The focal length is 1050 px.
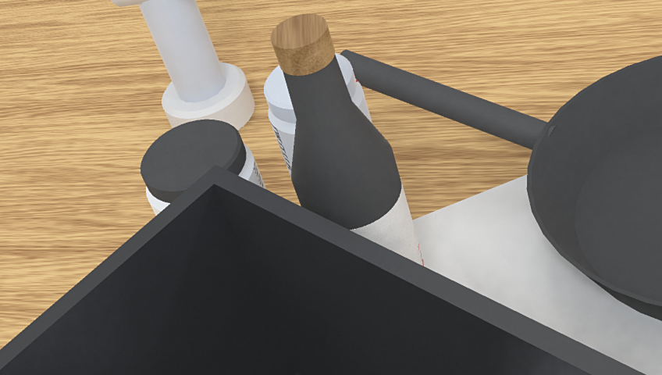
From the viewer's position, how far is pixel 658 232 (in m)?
0.679

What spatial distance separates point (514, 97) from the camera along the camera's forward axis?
0.820 meters

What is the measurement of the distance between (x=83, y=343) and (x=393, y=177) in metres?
0.190

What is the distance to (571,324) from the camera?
2.126ft

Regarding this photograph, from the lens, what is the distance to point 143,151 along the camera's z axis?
88.8 cm

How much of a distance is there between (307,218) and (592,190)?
275mm

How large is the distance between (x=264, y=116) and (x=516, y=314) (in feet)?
1.539

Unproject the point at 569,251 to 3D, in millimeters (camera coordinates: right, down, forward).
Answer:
(148, 39, 652)

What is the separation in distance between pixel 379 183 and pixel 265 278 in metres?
0.087

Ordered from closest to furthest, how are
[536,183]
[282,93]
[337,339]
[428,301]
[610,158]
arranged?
[428,301] < [337,339] < [282,93] < [536,183] < [610,158]

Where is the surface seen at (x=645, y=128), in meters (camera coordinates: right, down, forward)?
(0.224, -0.042, 0.749)

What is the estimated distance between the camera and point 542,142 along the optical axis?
0.709m

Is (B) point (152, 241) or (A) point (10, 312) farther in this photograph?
(A) point (10, 312)

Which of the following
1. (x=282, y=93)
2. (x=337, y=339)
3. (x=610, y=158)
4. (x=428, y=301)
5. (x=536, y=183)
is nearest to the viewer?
(x=428, y=301)

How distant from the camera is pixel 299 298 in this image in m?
0.583

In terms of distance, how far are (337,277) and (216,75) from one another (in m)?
0.367

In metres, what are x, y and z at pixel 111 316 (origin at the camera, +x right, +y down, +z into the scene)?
(-0.113, 0.066, 0.539)

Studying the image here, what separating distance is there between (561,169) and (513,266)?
7.8 cm

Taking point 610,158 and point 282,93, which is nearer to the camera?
point 282,93

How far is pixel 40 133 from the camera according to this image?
0.946m

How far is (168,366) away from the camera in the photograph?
22.92 inches

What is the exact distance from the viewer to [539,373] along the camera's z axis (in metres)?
0.445

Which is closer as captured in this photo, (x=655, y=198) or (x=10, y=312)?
(x=655, y=198)
